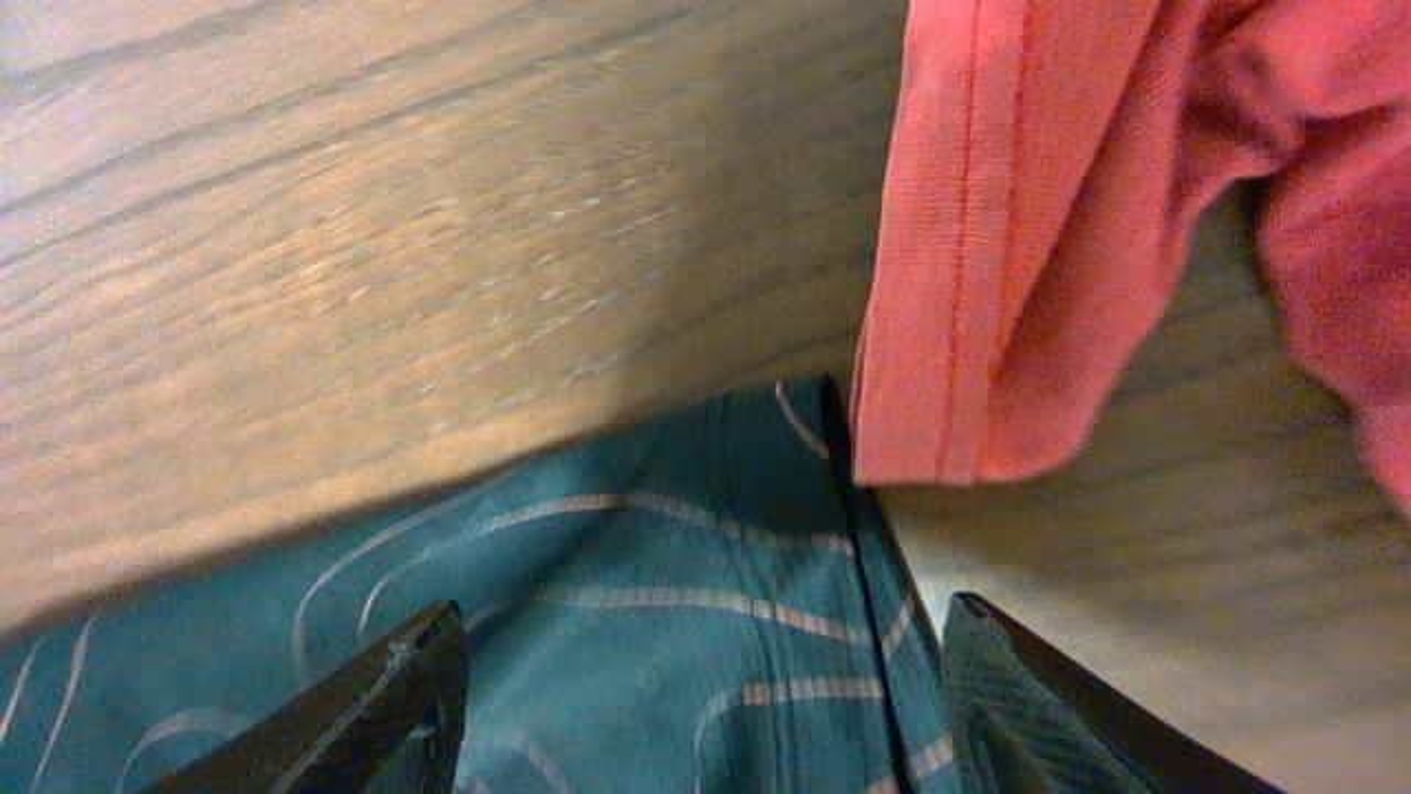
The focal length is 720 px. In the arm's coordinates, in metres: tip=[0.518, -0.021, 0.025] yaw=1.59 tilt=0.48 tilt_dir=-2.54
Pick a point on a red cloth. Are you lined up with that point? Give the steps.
Red cloth: at (1090, 111)
Spot straight below the gripper: (749, 586)
Error right in the image ≈ 0.048 m
Error up in the image ≈ 0.070 m
Image right, in the arm's axes = (cos(yaw), sin(yaw)) = (cos(1.59), sin(1.59)) = (-0.019, 1.000)
Image up, in the arm's axes = (-sin(yaw), cos(yaw)) = (-1.000, -0.019)
Move = error right × image right + error up × image up = 0.048 × (-0.019, 1.000) + 0.070 × (-1.000, -0.019) = (-0.071, 0.047) m
New position = tip + move = (0.518, -0.021) + (-0.071, 0.047) = (0.447, 0.026) m
Distance to move = √((-0.071)² + 0.047²) = 0.085 m
Lined up (within 0.02 m)? 0.085 ≥ 0.02, so no
